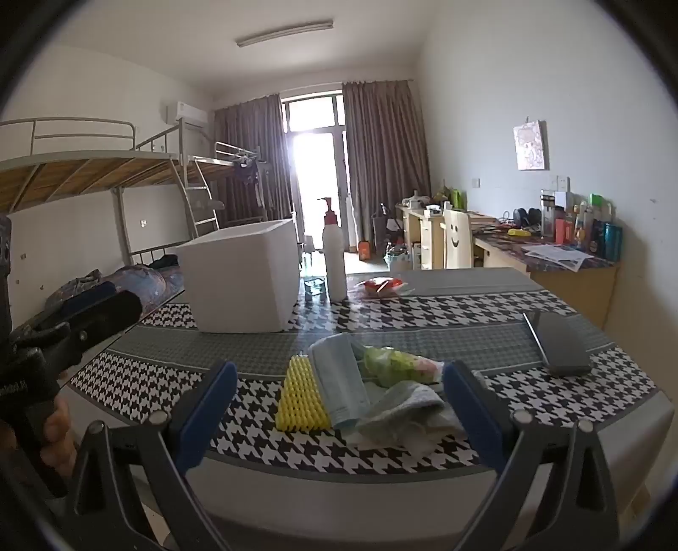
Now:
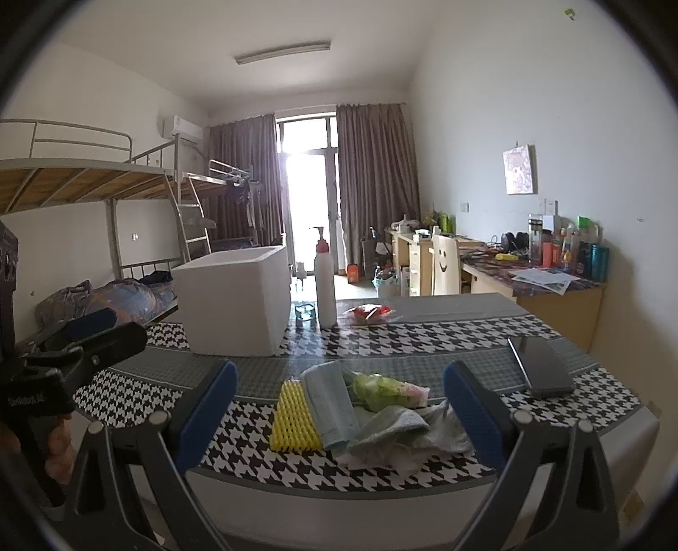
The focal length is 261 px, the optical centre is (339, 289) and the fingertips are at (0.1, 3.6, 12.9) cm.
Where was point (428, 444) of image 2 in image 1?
[443, 423]
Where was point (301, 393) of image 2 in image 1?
[310, 368]
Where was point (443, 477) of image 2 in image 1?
[458, 459]
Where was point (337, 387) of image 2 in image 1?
[347, 363]
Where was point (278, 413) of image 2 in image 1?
[285, 390]
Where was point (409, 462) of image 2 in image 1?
[424, 442]
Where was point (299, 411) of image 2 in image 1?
[307, 388]
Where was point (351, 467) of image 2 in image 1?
[361, 447]
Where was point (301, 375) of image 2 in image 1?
[309, 350]
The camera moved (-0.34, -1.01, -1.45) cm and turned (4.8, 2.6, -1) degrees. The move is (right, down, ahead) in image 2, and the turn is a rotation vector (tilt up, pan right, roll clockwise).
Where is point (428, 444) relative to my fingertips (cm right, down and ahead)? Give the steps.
Match in image 1: (443, 423)
Lens distortion: too large to triangulate
Estimated depth ~ 18.5 cm
Right of the camera ~ 7.6 cm
Down from the camera ~ 13.4 cm
Offset = (right, down, depth) - fingertips = (7.6, 13.4, 18.5) - (0.1, 3.6, 12.9) = (7.5, 9.8, 5.6) cm
Would closing now pinch that exact spot? no
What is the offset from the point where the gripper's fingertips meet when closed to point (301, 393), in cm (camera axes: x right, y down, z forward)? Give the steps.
Match in image 1: (310, 368)
Lens distortion: small
Without the rotation = (310, 368) rotated by (-4.8, -2.6, 1) degrees = (295, 392)
Parallax in x = 295 - 301 = -6 px, too small to triangulate
Estimated depth ~ 29.5 cm
Right of the camera ~ -4.6 cm
Down from the camera ~ 12.6 cm
Offset = (right, down, depth) - fingertips = (-4.6, 12.6, 29.5) - (0.1, 3.6, 12.9) = (-4.7, 9.0, 16.6) cm
Would closing now pinch that exact spot? no
